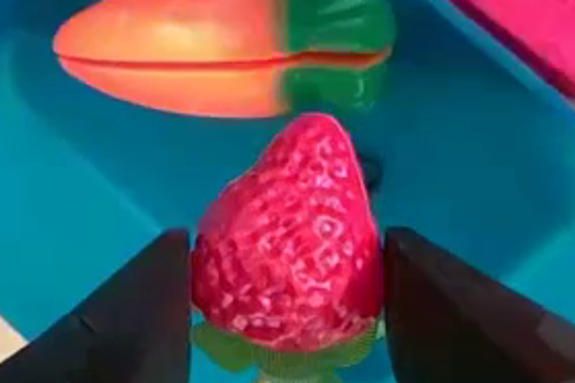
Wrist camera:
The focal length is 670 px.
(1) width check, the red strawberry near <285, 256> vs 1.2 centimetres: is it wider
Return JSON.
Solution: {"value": true}
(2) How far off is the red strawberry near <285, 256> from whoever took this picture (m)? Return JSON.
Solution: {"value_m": 0.093}
